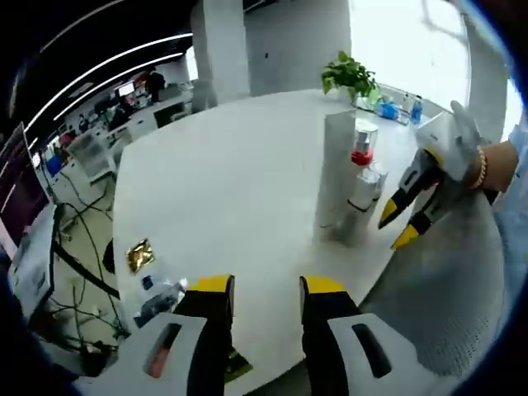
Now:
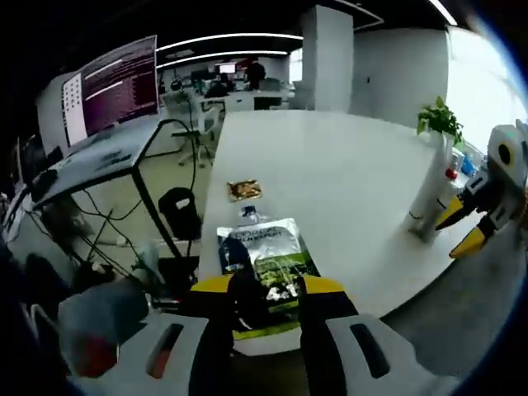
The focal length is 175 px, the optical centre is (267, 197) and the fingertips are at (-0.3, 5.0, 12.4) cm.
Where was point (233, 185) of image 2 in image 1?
[129, 253]
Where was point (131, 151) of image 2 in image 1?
[44, 267]
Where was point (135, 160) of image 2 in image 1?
[49, 279]
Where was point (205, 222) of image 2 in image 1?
[121, 305]
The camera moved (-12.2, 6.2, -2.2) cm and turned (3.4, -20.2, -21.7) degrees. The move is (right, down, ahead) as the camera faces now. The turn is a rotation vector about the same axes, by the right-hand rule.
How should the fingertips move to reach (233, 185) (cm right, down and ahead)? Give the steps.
Same point in image 1: (129, 253)
Lens distortion: too large to triangulate
Depth by eye ≈ 35.0 cm
Right of the camera ≈ -7.0 cm
Down from the camera ≈ -2.5 cm
From the fingertips = (right, down, depth) − fingertips = (-7.0, -2.5, 35.0) − (-0.3, 5.0, 12.4) = (-6.7, -7.5, 22.6) cm
Is that point where the fingertips would close? no
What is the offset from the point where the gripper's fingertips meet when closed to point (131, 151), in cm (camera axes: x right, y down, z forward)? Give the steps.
Same point in image 1: (44, 267)
Lens distortion: large, but it mostly cancels out here
Corrected for the turn = (44, 267) rotated by (-3.4, 20.2, 21.7) degrees = (149, 203)
Shift in y = 203 − 151 = 52 px
Pixels from centre = 203 − 197 = 6 px
Depth = (focal length × move down − pixels from centre × move ahead) ÷ shift = (175 × 6.2 − 6 × (-2.2)) ÷ 52 = (1085 − (-13.2)) ÷ 52 = 1098.2 ÷ 52 = 21.1 cm
Right of the camera ≈ -21.8 cm
Down from the camera ≈ -7.4 cm
From the fingertips = (right, down, depth) − fingertips = (-21.8, -7.4, 21.1) − (-0.3, 5.0, 12.4) = (-21.5, -12.4, 8.7) cm
Is that point where the fingertips would close? no
